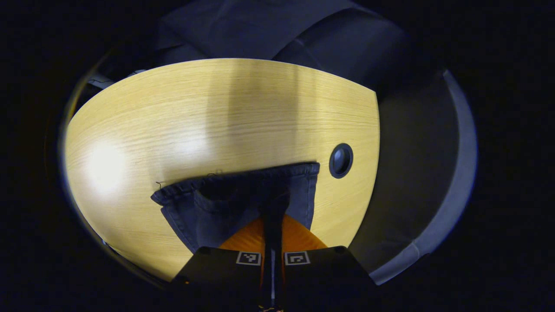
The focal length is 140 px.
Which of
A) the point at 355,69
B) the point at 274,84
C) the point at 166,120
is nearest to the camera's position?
the point at 166,120

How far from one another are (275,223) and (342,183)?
0.17 m

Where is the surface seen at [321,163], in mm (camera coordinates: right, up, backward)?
(68, -9, -203)

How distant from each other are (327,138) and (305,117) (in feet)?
0.18

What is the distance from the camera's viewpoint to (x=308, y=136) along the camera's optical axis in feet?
0.60

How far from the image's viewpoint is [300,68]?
0.16m

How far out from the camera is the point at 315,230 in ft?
0.79

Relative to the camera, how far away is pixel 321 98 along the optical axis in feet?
0.59

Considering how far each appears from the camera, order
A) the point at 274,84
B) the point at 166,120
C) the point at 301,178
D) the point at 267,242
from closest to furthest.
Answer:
1. the point at 267,242
2. the point at 166,120
3. the point at 274,84
4. the point at 301,178

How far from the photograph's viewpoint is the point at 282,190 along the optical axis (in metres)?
0.17

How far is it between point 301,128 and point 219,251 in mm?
171

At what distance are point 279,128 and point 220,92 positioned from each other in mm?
84

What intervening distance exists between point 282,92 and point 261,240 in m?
0.18

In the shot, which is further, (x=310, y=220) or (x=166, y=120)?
(x=310, y=220)

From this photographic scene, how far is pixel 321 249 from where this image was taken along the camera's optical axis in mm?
66

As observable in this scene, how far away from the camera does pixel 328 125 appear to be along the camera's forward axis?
0.19 meters

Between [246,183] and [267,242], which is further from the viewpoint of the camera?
[246,183]

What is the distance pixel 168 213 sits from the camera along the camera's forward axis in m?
0.12

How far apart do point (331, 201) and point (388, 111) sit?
0.883 ft

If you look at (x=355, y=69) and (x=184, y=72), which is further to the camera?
(x=355, y=69)

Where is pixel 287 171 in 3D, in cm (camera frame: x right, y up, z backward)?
(1.4, -2.0, -17.6)

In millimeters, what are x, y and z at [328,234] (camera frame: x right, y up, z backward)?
(123, -208, -269)

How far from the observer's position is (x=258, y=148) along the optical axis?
0.520 ft
